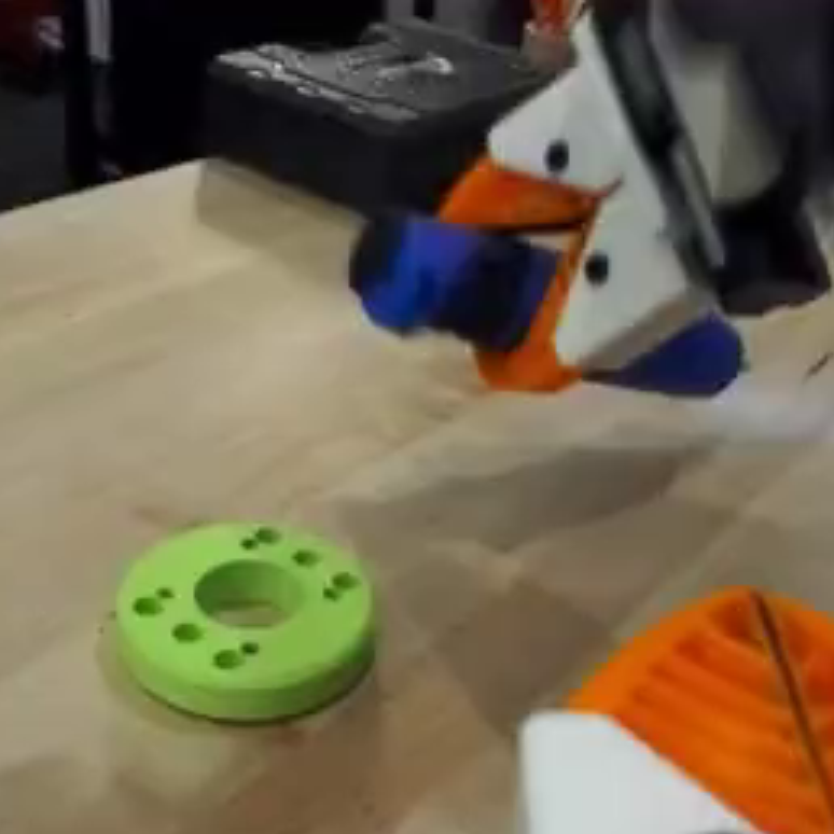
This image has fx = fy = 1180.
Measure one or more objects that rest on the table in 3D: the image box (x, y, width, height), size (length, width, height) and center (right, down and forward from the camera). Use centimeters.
green plastic disc: [113, 524, 262, 197], [8.4, 8.0, 2.1], [-5.9, 7.3, 40.2] cm

